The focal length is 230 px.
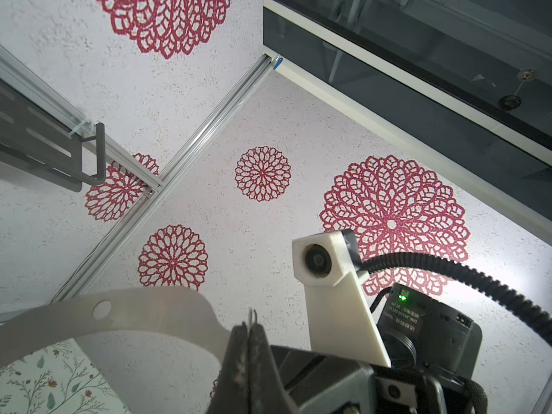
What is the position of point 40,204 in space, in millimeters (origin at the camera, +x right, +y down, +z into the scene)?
(-470, -4, 407)

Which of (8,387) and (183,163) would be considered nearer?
(8,387)

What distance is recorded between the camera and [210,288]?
2.074 ft

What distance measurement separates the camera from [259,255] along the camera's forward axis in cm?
65.7

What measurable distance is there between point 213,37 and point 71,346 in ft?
2.57

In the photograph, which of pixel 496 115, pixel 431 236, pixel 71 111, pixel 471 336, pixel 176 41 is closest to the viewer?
pixel 471 336

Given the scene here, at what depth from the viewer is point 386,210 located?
0.69m

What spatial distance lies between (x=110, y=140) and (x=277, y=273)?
50.0 centimetres

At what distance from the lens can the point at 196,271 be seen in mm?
641

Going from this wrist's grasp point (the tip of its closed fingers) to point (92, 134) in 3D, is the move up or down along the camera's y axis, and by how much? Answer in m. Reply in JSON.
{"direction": "up", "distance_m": 0.173}

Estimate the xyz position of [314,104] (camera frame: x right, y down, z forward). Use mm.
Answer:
(119, -312, 771)

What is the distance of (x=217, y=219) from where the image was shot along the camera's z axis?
0.68m

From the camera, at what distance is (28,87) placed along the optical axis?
0.27m

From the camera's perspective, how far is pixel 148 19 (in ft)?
1.29

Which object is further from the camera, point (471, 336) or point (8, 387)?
point (8, 387)

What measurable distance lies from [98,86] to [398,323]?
1.775 ft

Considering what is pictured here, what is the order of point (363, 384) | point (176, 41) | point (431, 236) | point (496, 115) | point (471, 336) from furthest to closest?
1. point (496, 115)
2. point (431, 236)
3. point (176, 41)
4. point (471, 336)
5. point (363, 384)

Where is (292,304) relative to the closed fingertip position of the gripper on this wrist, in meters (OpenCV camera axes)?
(0.051, 0.195, 0.537)

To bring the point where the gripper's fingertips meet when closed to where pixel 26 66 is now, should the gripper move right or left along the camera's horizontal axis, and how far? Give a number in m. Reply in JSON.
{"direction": "left", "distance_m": 0.336}

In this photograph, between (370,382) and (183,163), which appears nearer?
(370,382)

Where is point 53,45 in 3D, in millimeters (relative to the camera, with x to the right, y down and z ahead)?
(-323, -220, 296)

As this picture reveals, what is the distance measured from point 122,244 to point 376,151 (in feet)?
2.63

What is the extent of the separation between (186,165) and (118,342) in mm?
507

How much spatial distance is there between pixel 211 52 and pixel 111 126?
303 mm

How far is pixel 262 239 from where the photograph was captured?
0.67 metres

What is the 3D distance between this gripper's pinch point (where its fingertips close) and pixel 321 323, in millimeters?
91

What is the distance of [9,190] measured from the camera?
34.5cm
